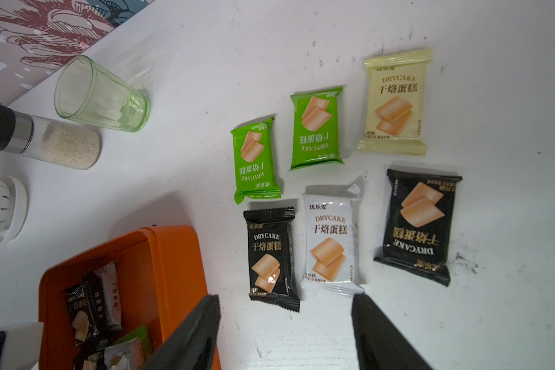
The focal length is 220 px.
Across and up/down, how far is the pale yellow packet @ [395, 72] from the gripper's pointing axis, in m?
Right: 0.098 m and up: 0.079 m
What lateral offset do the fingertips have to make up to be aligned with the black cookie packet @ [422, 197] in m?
Right: 0.110 m
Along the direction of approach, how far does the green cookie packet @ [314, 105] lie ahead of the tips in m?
0.164 m
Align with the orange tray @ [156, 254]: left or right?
Left
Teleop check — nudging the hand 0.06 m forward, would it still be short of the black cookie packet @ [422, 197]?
Yes
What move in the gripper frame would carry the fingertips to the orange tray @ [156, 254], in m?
Left: 0.120 m, down: 0.065 m and forward: 0.094 m
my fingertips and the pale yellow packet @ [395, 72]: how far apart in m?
0.199 m
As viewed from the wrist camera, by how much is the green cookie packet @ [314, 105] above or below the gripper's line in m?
Up: 0.051 m
